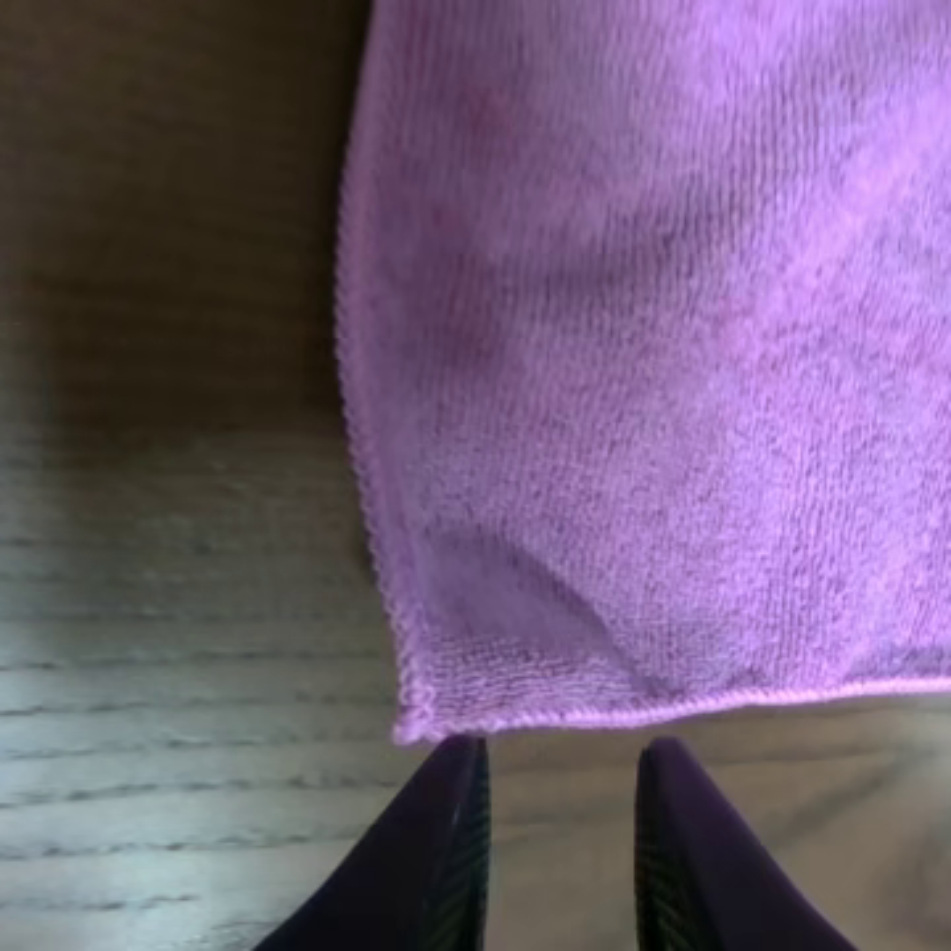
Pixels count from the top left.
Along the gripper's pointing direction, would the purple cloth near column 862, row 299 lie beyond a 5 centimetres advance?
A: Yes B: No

A

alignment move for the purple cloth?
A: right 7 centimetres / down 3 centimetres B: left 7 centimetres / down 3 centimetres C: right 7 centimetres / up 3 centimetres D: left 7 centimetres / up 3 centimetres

C

